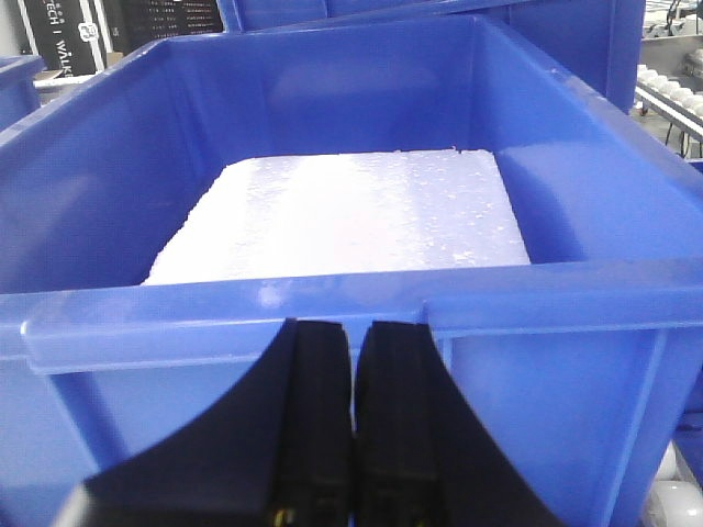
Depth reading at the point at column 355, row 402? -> 10.0 cm
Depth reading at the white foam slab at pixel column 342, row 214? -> 41.0 cm
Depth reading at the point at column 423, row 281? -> 16.6 cm
